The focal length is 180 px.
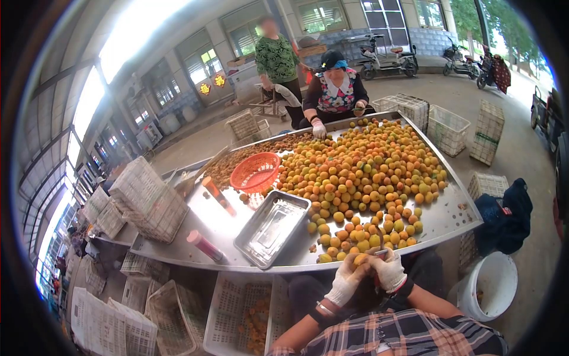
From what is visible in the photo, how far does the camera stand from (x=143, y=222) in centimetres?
81.9

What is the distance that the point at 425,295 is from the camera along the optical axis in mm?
263

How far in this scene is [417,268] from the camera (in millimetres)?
445

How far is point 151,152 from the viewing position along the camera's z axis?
4160 millimetres

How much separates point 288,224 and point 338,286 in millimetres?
428

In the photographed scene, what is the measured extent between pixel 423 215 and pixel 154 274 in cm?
187.4

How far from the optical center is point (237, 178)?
114.5cm

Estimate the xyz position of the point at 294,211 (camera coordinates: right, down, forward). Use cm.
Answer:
(-0.1, 14.7, 80.3)

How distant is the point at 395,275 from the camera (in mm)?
316

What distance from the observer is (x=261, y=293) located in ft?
3.049

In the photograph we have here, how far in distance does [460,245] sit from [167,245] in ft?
6.027

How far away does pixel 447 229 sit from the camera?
494mm

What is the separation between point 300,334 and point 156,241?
4.198ft

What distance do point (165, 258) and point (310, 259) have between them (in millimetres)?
887

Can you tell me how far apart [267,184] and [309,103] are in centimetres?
67.8

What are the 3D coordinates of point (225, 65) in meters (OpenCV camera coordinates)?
(-1.561, -2.579, 3.332)

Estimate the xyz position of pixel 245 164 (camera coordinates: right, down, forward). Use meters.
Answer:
(-0.335, -0.096, 1.211)

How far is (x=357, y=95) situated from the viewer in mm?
1232
